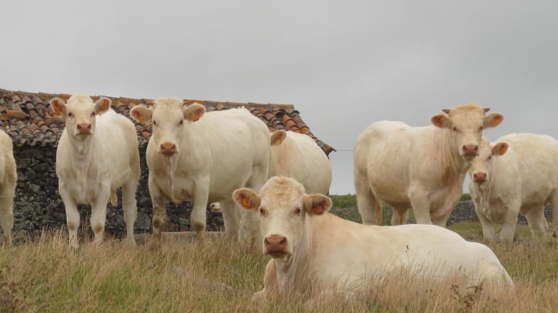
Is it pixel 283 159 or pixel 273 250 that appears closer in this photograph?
pixel 273 250

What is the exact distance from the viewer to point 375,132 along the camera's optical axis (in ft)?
49.5

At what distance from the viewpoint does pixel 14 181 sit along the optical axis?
47.1 feet

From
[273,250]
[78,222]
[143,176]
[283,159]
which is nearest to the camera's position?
[273,250]

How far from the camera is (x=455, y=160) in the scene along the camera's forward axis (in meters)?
12.5

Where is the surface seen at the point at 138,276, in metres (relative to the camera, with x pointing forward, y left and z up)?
(8.31, 1.36, -1.16)

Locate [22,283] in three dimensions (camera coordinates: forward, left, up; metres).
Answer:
(7.32, 2.18, -1.08)

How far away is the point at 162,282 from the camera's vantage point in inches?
317

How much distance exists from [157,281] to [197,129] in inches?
179

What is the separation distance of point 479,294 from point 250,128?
22.0ft

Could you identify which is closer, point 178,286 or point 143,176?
point 178,286

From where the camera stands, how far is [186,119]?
12.1 metres

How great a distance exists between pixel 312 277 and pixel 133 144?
6.30 m

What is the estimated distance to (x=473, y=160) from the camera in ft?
42.8

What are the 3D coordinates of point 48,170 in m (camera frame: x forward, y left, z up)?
(19.96, 5.33, -0.33)

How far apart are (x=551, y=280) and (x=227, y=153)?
5241 millimetres

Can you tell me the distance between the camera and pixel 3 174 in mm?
13960

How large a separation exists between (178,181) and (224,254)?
1.91 meters

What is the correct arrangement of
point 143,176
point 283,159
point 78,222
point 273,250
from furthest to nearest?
1. point 143,176
2. point 283,159
3. point 78,222
4. point 273,250

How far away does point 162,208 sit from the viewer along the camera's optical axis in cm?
1223

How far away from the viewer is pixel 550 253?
12.1 m

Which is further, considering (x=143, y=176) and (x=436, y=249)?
(x=143, y=176)

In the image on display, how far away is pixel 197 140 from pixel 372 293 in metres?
5.19
